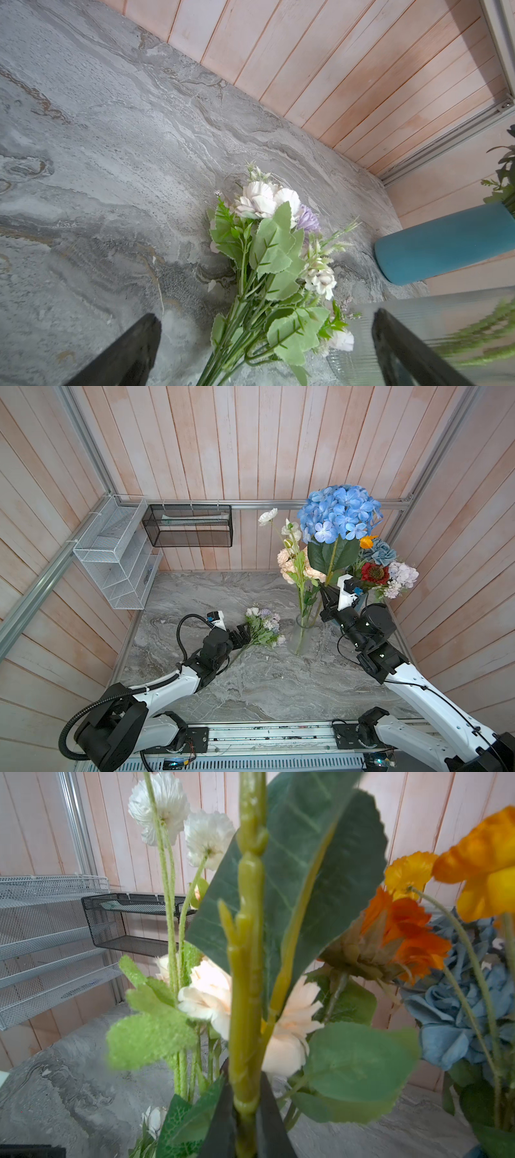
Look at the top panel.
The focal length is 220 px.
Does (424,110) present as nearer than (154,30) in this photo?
No

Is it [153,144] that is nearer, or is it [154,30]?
[153,144]

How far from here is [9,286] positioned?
5.86 inches

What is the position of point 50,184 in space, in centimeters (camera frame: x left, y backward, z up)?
(17.6, -19.0, 0.7)

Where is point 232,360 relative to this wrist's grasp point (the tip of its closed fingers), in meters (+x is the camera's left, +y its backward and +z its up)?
(0.022, -0.083, -0.076)

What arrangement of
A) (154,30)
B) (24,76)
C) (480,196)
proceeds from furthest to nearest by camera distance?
(480,196)
(154,30)
(24,76)

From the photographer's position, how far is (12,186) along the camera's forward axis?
17.6 centimetres

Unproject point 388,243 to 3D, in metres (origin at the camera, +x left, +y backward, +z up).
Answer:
(-0.274, -0.439, -0.099)

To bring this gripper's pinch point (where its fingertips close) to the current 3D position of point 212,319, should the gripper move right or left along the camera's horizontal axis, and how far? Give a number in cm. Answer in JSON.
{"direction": "left", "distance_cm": 4.7}

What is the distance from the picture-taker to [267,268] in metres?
0.19

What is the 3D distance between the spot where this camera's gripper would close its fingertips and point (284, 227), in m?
0.10

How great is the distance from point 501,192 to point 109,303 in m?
0.56

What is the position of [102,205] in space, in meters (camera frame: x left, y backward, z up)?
(0.143, -0.205, -0.011)

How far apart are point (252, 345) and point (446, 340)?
0.624 ft

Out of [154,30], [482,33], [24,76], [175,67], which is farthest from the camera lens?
[482,33]

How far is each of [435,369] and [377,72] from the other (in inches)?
22.96

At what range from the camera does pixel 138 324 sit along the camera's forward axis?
8.4 cm

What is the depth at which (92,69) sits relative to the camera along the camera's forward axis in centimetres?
27.1

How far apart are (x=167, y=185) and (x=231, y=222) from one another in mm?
92

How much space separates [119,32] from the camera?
0.33m

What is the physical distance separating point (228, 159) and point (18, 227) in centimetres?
22.6

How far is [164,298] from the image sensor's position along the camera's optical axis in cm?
19.7

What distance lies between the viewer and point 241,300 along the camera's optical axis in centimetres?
18.7

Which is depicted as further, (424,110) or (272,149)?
(424,110)

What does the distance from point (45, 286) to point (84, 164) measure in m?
0.10

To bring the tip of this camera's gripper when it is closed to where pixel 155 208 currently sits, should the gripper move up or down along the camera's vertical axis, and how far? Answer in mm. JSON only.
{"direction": "up", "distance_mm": 37}

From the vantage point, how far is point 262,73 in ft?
1.57
